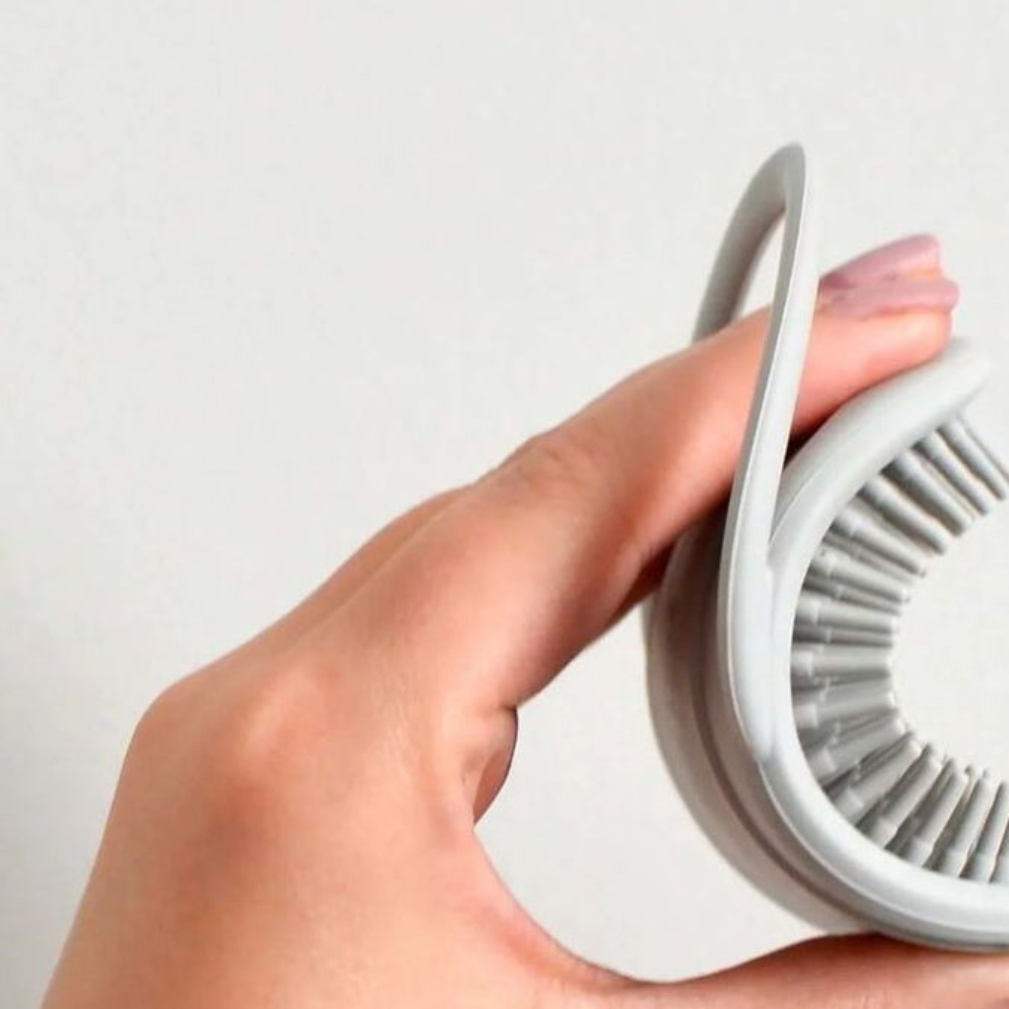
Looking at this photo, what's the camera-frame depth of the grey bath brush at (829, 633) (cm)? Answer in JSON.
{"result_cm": 43.4}
